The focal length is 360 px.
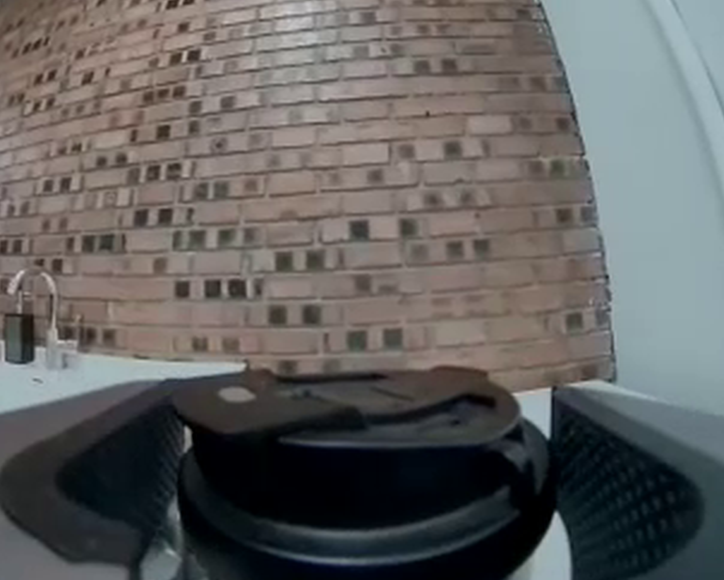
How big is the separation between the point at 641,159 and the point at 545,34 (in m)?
0.489

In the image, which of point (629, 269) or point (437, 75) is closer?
point (629, 269)

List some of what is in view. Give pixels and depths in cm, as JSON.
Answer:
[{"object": "brick wall", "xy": [257, 140], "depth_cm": 80.8}]

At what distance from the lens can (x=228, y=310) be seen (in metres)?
0.803

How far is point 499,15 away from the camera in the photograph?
778mm

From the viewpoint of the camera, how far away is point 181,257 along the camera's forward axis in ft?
2.666

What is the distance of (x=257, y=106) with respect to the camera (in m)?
0.810

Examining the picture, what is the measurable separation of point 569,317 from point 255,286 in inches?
27.61

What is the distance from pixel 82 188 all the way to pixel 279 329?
0.693 m

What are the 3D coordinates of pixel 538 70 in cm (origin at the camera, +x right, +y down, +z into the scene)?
(46.3, -54.8, 77.0)

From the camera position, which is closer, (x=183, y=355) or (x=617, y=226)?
(x=617, y=226)

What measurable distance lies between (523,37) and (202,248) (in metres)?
0.997

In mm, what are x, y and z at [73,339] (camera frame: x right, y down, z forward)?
(-755, 160, 828)

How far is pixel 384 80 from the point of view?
2.600 feet

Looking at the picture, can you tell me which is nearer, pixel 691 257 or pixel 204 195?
pixel 691 257

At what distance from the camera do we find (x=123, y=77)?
0.841 meters

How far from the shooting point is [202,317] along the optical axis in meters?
0.807

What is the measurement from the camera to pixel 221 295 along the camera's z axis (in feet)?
2.640
